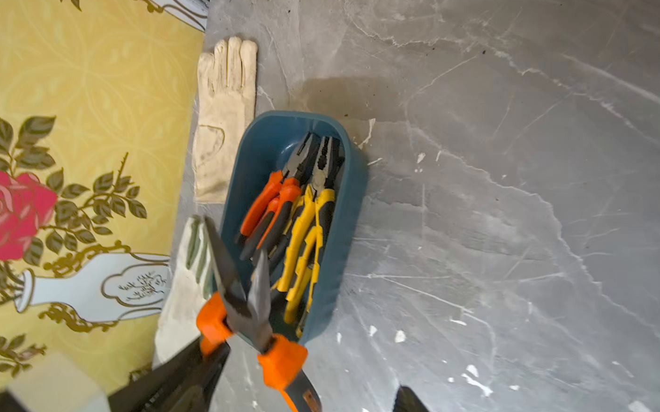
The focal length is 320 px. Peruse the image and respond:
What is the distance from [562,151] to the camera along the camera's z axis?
0.906ft

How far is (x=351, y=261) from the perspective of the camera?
356 millimetres

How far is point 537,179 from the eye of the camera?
0.281 metres

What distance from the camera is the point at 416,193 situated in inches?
12.96

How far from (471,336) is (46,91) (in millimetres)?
595

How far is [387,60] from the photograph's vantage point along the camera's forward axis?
0.363 metres

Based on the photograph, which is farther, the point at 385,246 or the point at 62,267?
the point at 62,267

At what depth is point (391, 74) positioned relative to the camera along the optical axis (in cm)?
35.9

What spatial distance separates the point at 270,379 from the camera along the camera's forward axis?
156 millimetres

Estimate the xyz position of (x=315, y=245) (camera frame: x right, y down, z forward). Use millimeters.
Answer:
(-16, 38, 328)

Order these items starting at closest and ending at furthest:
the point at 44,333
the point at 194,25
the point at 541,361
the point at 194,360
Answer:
1. the point at 194,360
2. the point at 541,361
3. the point at 44,333
4. the point at 194,25

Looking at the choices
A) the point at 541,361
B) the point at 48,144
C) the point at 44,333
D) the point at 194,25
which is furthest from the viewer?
the point at 194,25

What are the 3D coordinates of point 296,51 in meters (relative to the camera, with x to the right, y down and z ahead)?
(-0.046, -0.192, 0.432)

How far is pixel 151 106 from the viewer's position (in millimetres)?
526

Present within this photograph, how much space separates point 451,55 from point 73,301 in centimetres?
63.2

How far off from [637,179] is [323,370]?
0.313 metres

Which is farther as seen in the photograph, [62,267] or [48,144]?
[62,267]

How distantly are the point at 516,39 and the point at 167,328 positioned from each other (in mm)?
580

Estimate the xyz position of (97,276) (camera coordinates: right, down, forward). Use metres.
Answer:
(-0.406, 0.115, 0.500)

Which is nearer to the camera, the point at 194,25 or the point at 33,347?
the point at 33,347

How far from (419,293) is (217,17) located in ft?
1.706

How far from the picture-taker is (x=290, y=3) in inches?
17.68

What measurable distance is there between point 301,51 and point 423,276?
0.307 metres
